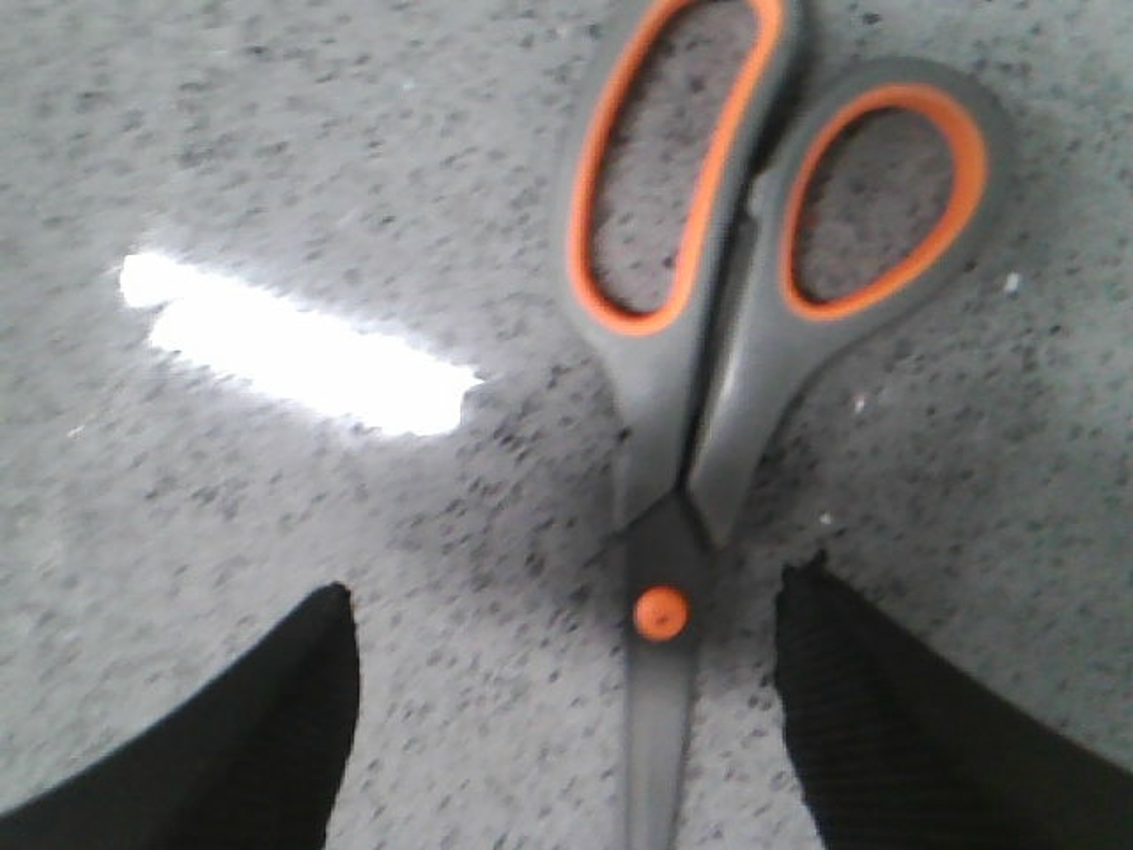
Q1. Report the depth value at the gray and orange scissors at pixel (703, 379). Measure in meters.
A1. 0.163 metres

